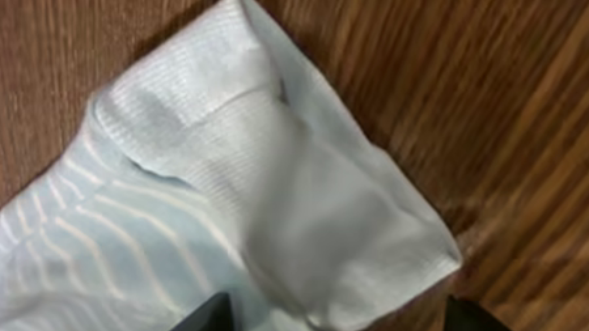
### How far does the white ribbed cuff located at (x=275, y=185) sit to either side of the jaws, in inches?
0.6in left

